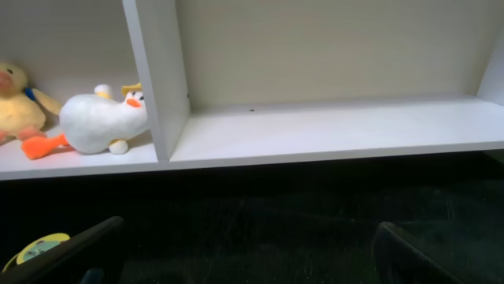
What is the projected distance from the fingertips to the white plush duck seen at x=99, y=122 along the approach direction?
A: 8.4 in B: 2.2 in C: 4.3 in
A
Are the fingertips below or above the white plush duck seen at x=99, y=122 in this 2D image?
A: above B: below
B
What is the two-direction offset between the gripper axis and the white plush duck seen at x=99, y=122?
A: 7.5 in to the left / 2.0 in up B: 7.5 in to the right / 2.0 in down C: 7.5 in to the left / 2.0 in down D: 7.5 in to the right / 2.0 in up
C
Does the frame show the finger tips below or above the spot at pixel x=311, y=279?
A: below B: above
B
